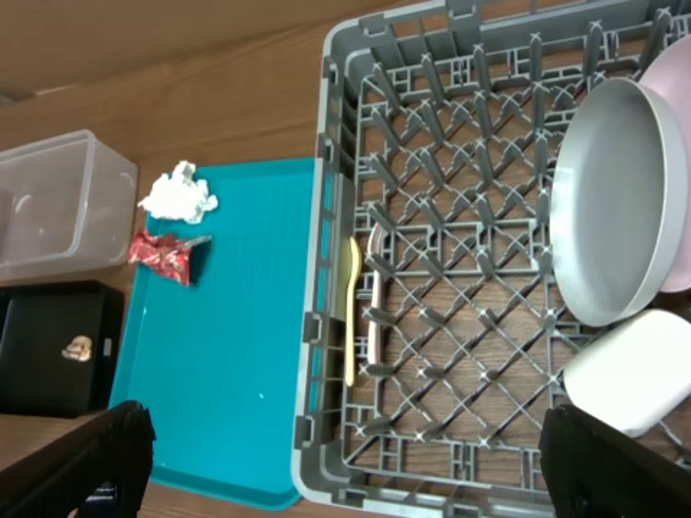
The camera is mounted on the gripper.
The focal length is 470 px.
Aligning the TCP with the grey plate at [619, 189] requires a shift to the right.
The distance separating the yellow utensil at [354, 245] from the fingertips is 17 inches.
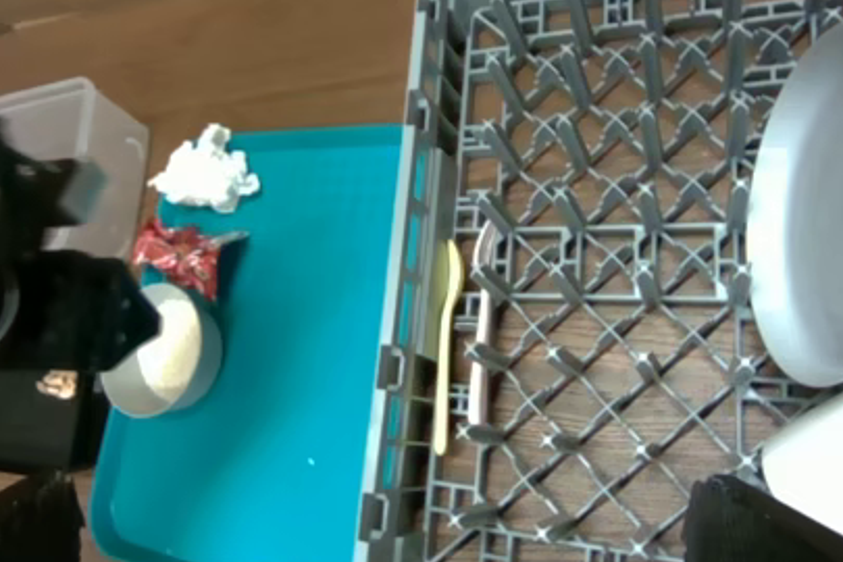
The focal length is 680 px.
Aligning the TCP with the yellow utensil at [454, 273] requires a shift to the right.
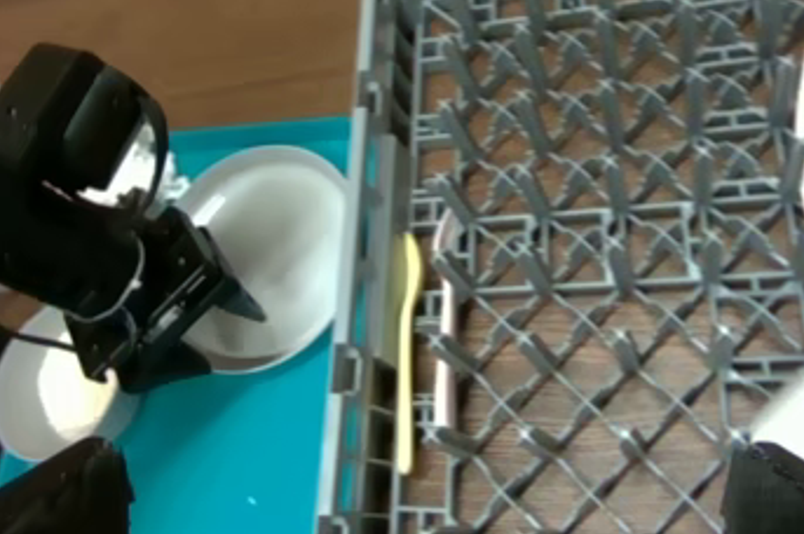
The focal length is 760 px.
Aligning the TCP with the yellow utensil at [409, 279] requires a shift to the left.
